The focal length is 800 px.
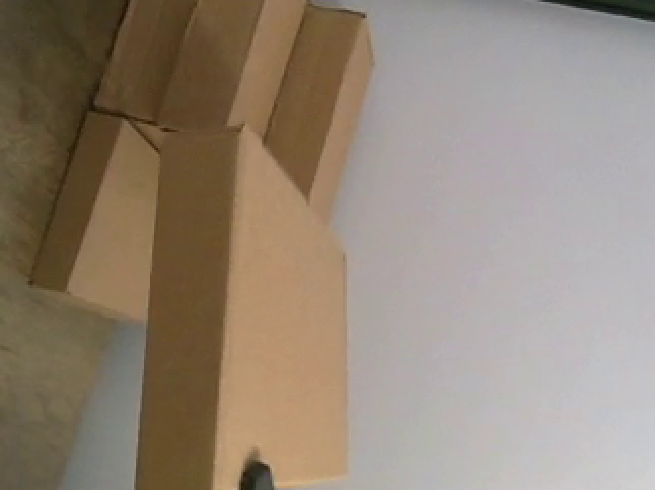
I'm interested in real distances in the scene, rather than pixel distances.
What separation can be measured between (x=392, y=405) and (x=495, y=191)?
22.5 centimetres

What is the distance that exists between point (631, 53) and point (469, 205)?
20.9cm

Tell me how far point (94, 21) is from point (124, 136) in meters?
0.08

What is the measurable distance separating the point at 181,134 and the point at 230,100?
0.30 metres

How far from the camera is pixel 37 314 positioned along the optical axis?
57.5 centimetres

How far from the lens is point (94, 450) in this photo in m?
0.75

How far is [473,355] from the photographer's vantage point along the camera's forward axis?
744 mm

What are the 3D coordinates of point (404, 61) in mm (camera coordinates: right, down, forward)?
(73, -179, 821)

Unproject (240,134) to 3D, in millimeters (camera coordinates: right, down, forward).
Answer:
(-31, -38, 283)

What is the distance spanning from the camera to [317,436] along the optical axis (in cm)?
38.5

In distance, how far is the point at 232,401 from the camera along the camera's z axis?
0.27m

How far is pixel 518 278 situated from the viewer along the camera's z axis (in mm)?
759

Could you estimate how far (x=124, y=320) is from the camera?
2.275 feet

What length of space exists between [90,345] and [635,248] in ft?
1.64

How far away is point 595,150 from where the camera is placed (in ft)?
2.57

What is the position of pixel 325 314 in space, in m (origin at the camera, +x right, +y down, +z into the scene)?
(-0.002, 0.036, 0.410)

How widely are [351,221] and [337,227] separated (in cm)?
1.5

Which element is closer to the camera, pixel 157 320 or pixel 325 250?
pixel 157 320

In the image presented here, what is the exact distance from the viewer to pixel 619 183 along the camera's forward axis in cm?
77.3

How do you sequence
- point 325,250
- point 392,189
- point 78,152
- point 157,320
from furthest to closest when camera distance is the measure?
1. point 392,189
2. point 78,152
3. point 325,250
4. point 157,320

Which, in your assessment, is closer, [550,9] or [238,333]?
[238,333]

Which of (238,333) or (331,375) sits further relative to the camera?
(331,375)

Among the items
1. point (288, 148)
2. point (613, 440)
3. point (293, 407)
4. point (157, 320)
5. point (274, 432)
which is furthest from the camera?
point (613, 440)
